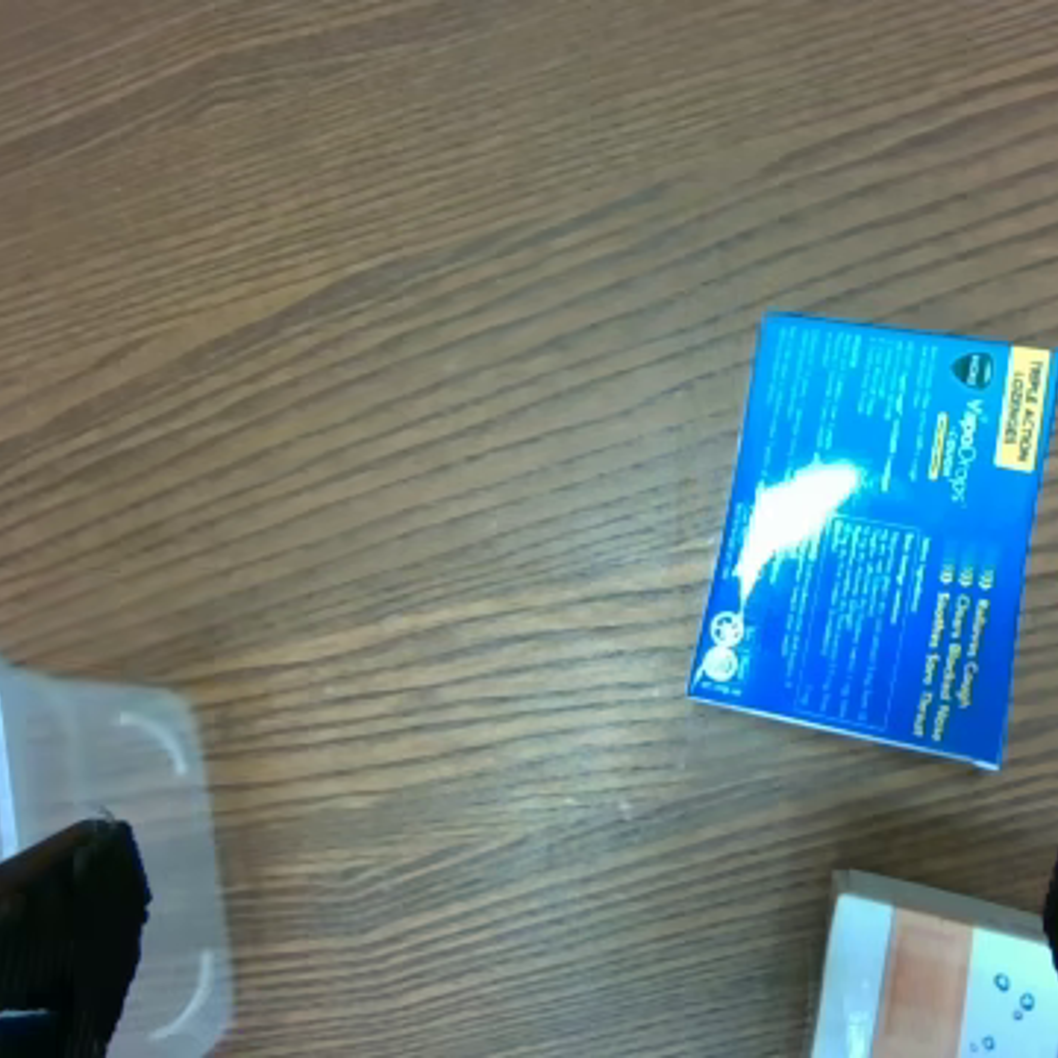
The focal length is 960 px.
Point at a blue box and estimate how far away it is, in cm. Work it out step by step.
Position in the image: (856, 648)
Opposite edges: (843, 729), (910, 332)
Span in pixels = sqrt((910 - 843)^2 + (729 - 332)^2) = 403 px
Actual span ≈ 11.1 cm
Depth = focal length * actual span / span in pixels = 960 * 11.1 / 403 = 26.4 cm
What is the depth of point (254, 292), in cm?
33.6
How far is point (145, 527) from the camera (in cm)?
32.7
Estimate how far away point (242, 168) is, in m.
0.345
